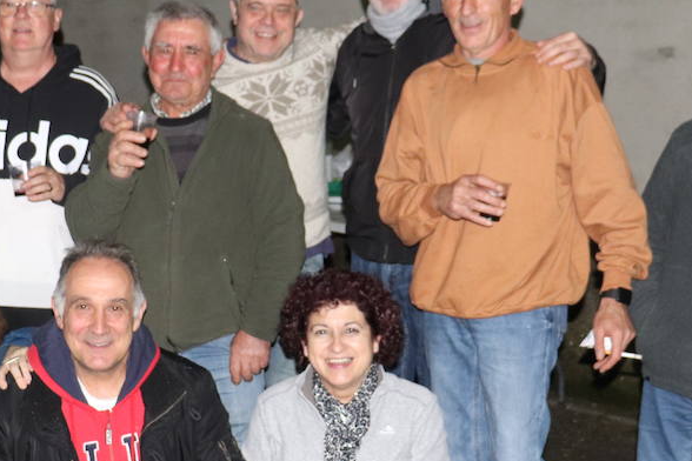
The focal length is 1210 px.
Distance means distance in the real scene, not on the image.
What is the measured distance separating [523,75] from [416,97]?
0.36 m

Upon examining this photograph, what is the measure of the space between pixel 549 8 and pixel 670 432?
354 cm

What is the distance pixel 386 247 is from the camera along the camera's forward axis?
4.08 meters

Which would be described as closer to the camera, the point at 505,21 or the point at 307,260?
the point at 505,21

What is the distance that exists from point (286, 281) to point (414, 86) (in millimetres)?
738

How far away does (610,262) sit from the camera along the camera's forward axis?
352cm

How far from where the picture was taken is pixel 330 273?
141 inches

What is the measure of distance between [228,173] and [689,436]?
5.36 ft

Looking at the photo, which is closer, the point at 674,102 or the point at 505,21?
the point at 505,21

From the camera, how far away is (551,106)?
3.55 metres

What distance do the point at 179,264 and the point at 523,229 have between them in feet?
3.54

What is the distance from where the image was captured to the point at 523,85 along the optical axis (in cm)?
358

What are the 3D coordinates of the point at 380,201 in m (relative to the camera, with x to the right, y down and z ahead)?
(0.11, -0.09, 3.80)

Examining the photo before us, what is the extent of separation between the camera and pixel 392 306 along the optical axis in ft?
11.6

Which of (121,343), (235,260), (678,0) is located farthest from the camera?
(678,0)

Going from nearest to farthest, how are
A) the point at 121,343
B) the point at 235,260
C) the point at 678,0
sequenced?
the point at 121,343 → the point at 235,260 → the point at 678,0

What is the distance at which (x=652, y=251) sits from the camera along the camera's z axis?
12.4 feet

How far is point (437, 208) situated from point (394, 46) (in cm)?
86

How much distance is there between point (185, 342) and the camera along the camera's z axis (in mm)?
3820

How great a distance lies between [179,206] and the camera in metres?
3.79

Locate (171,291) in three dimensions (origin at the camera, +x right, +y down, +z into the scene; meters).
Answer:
(-0.56, 0.19, 3.81)

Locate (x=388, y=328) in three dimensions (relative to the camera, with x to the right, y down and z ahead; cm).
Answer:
(12, 29, 352)
